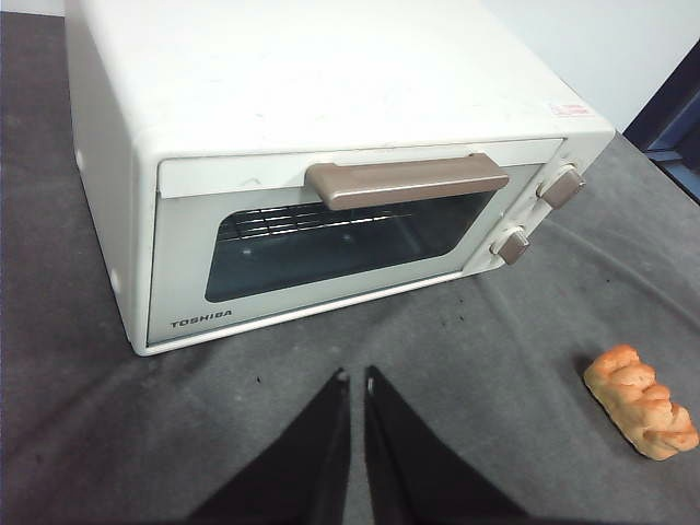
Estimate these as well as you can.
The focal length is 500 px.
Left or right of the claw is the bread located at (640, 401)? right
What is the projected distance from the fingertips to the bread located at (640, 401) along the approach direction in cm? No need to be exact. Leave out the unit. 26
